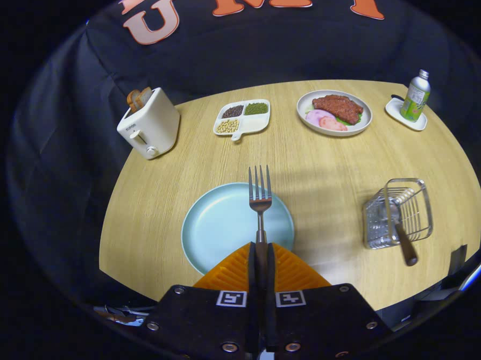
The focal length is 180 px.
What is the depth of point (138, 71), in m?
0.535
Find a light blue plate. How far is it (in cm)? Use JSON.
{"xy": [223, 225], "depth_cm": 30.1}
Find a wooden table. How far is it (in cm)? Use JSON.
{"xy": [322, 161], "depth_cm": 35.5}
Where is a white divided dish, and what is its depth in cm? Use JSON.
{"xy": [242, 117], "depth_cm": 46.6}
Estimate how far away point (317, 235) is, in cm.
26.7
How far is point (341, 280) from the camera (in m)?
0.207
